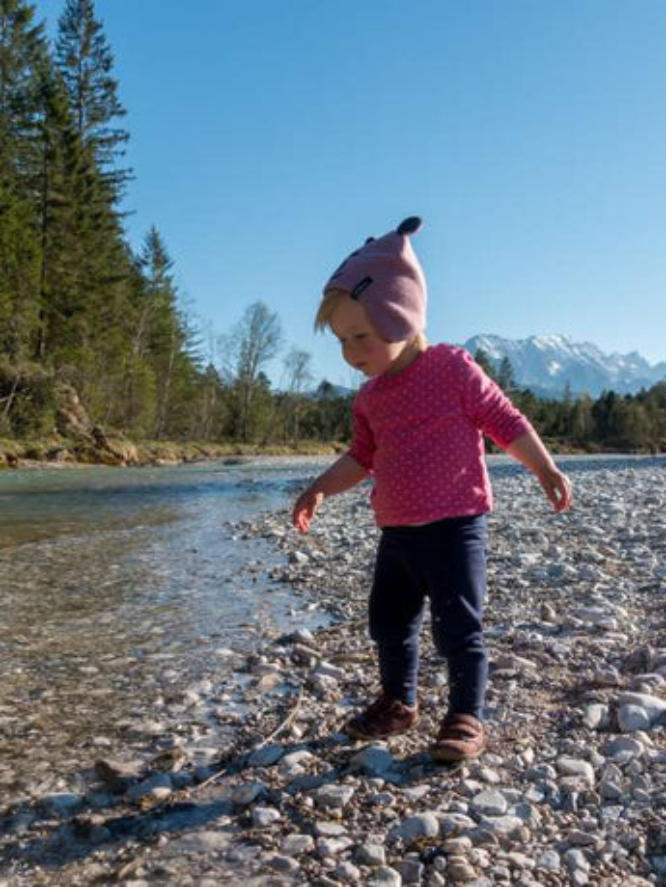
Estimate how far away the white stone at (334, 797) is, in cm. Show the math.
Opposite edges: (313, 795), (354, 795)
Real span ≈ 12.2 cm
Span in the image = 354 − 313 = 41 px
Focal length ≈ 710 px
Depth = focal length × real span ÷ span in the image = 710 × 12.2 ÷ 41 = 211.3 cm
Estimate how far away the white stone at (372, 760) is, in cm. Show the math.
Opposite edges: (350, 760), (394, 760)
Real span ≈ 14.3 cm
Span in the image = 394 − 350 = 44 px
Depth = focal length × real span ÷ span in the image = 710 × 14.3 ÷ 44 = 230.8 cm
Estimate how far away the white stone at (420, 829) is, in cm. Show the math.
Opposite edges: (394, 832), (440, 823)
Real span ≈ 12.5 cm
Span in the image = √((440 − 394)² + (832 − 823)²) = 47 px
Depth = focal length × real span ÷ span in the image = 710 × 12.5 ÷ 47 = 188.8 cm
